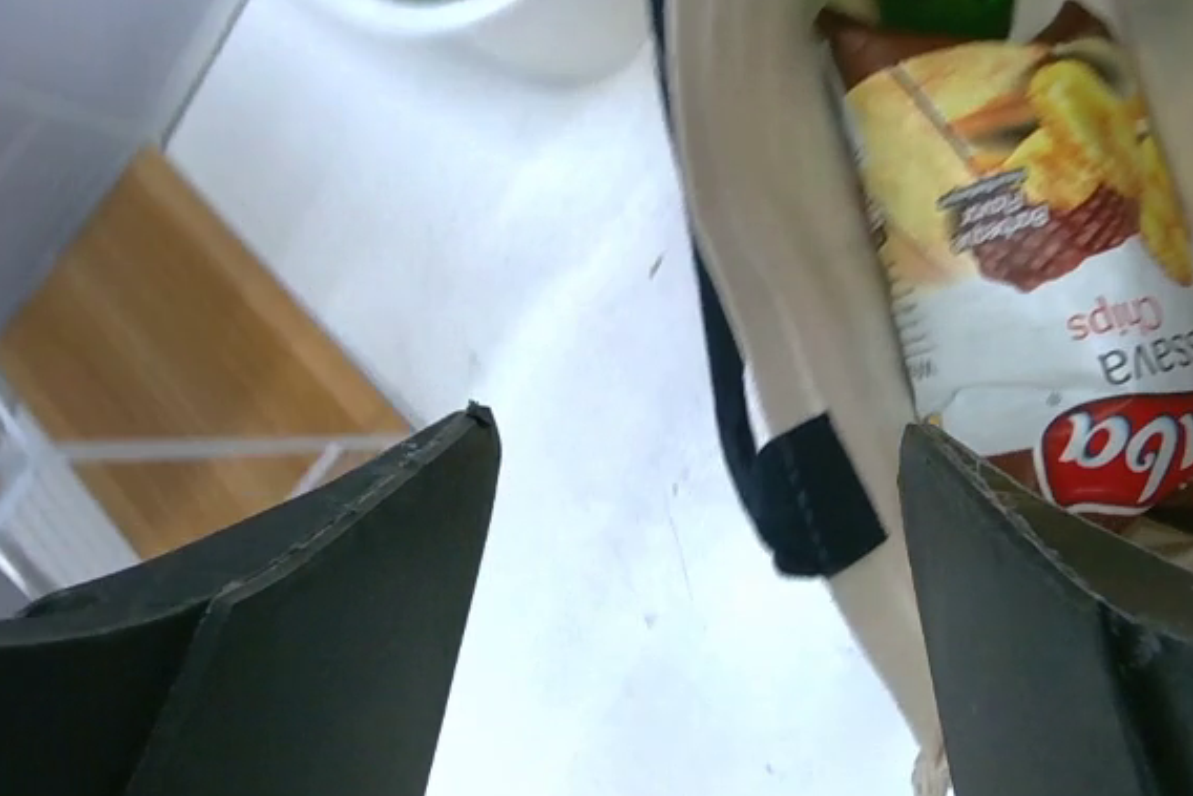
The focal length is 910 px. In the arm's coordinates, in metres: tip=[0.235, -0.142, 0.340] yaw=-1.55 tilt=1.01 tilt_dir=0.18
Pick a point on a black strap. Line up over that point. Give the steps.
Black strap: at (792, 492)
Going straight down, the gripper lands at: (794, 437)
Error right in the image ≈ 0.000 m
Error up in the image ≈ -0.014 m
Image right, in the arm's axes = (cos(yaw), sin(yaw)) = (cos(-1.55), sin(-1.55)) = (0.021, -1.000)
Image up, in the arm's axes = (-sin(yaw), cos(yaw)) = (1.000, 0.021)
Move = error right × image right + error up × image up = 0.000 × (0.021, -1.000) + (-0.014) × (1.000, 0.021) = (-0.014, 0.000) m
New position = tip + move = (0.235, -0.142) + (-0.014, 0.000) = (0.221, -0.142) m
Length of the move = √((-0.014)² + 0.000²) = 0.014 m
Lined up to begin with (within 0.02 m)? 0.014 < 0.02, so yes
